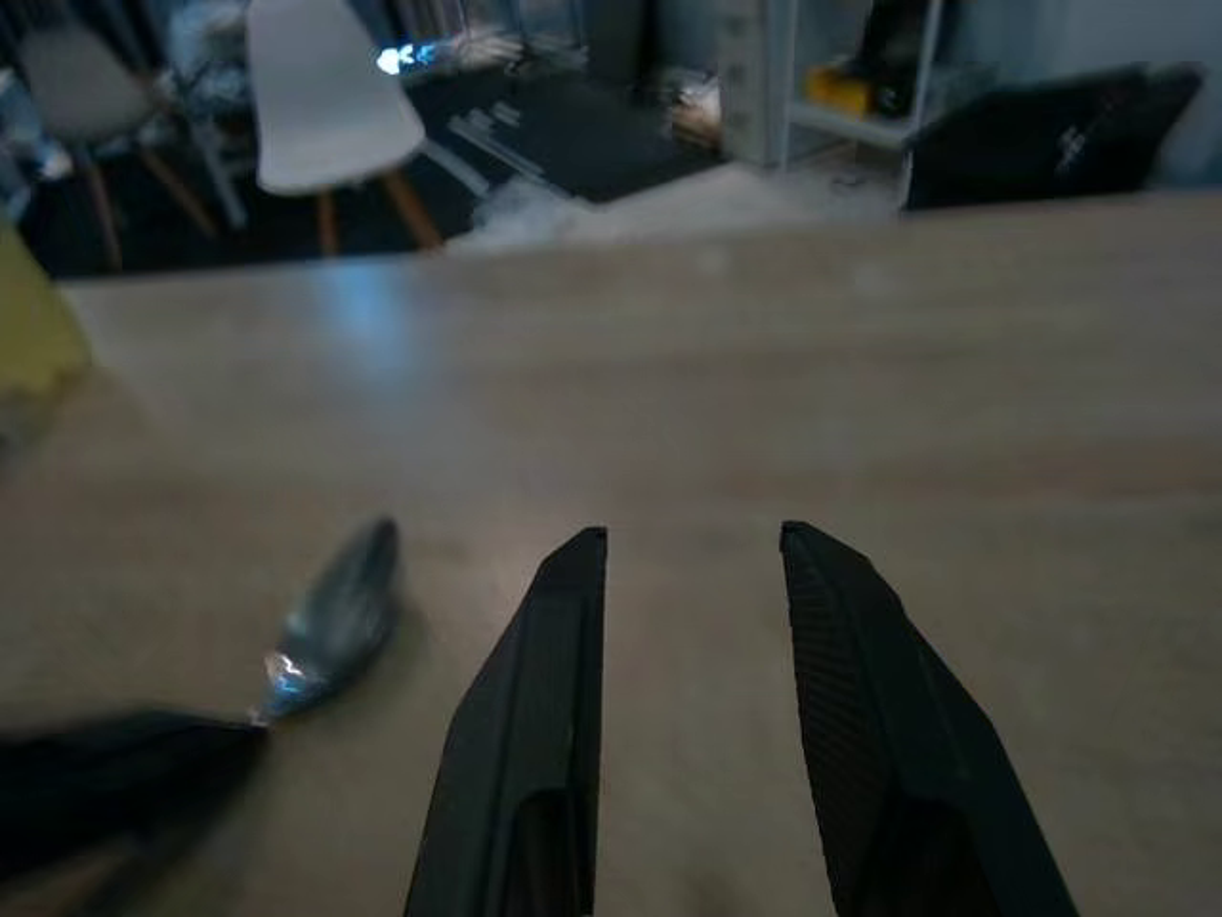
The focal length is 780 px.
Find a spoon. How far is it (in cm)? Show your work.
Location: (335, 602)
Edge pixels: (264, 721), (400, 546)
Span in the image = √((400 - 264)² + (721 - 546)²) = 222 px
True span ≈ 6.3 cm
Distance from the camera = focal length · true span / span in the image = 780 · 6.3 / 222 = 22.1 cm
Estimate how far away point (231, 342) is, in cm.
38.9
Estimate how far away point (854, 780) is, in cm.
7.3
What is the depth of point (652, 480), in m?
0.26
